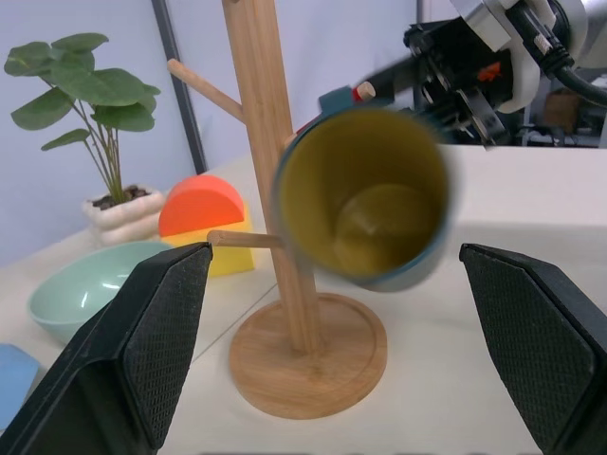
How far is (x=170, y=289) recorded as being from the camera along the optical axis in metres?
0.074

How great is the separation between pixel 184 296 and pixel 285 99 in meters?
0.161

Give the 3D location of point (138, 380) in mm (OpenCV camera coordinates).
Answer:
(-27, 25, 61)

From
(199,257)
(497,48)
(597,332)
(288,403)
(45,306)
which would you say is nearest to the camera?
(597,332)

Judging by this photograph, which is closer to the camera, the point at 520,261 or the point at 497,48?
the point at 520,261

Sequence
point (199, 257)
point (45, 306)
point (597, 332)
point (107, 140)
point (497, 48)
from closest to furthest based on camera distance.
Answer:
point (597, 332) < point (199, 257) < point (497, 48) < point (45, 306) < point (107, 140)

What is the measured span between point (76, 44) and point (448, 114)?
0.443 m

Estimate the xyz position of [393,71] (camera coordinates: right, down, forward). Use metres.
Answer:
(0.054, -0.095, 0.223)

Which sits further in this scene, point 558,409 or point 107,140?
point 107,140

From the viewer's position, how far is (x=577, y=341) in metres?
0.061

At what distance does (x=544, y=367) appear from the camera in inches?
2.69

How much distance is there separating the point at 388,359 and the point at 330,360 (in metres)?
0.045

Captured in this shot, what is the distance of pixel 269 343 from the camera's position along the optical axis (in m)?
0.302

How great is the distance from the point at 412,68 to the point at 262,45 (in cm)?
9.1

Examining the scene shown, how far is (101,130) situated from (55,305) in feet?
0.856

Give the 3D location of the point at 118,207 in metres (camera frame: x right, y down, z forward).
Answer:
(-0.240, -0.028, 0.483)

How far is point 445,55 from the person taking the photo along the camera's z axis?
0.707ft

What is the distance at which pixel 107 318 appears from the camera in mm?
63

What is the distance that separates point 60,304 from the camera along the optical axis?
13.57 inches

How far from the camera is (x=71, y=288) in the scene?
0.366 metres

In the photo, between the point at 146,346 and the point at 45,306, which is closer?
the point at 146,346

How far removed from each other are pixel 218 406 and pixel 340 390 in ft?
0.292

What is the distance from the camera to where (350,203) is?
0.214 meters
